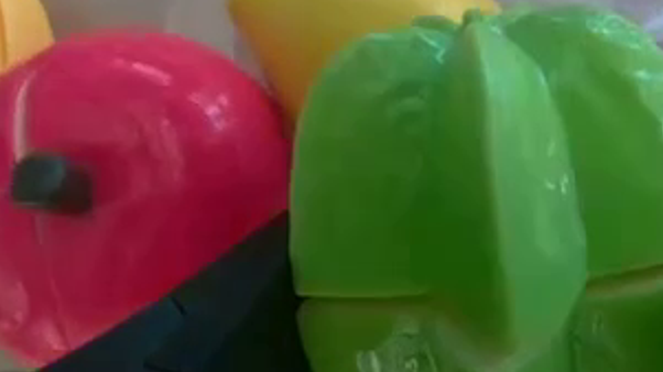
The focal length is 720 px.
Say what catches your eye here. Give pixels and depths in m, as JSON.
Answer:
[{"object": "yellow lemon", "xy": [344, 14], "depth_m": 0.112}, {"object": "ridged green toy fruit", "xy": [501, 212], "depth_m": 0.072}]

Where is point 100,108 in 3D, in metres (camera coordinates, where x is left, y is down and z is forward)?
(0.034, -0.012, 0.110)

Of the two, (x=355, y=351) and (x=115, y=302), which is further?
(x=115, y=302)

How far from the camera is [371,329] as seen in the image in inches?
3.17

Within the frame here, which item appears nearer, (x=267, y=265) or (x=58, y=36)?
(x=267, y=265)

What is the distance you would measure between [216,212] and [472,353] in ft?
0.15

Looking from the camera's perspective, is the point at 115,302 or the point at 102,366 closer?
the point at 102,366

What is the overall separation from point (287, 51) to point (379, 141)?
0.143ft

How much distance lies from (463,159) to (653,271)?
27mm

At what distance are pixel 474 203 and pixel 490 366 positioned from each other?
1.7 centimetres

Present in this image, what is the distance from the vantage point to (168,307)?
0.250 feet

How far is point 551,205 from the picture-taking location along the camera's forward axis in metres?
0.07

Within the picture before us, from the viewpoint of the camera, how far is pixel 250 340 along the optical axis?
75 mm

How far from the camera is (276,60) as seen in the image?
0.12 metres

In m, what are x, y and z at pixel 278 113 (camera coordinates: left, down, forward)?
(0.008, -0.012, 0.117)

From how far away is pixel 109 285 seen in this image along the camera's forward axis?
111 mm

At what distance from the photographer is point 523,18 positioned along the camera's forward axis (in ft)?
0.26

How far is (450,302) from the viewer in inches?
3.06
